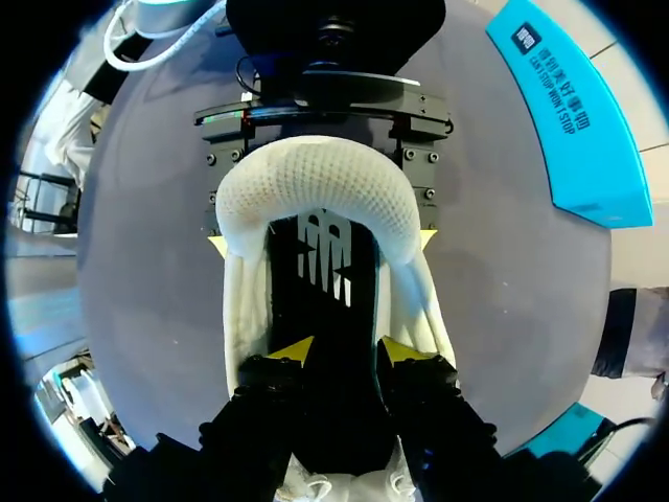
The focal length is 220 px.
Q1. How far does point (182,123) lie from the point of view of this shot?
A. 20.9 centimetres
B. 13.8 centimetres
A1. B

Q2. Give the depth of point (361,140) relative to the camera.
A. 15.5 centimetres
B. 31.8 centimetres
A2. A

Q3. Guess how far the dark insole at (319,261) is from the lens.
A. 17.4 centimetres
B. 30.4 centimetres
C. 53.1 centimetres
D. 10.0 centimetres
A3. D

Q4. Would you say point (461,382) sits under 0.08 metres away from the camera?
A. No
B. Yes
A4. A

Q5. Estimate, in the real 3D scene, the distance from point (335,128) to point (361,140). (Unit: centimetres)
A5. 2.3 centimetres

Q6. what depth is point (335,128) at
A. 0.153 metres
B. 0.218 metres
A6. A

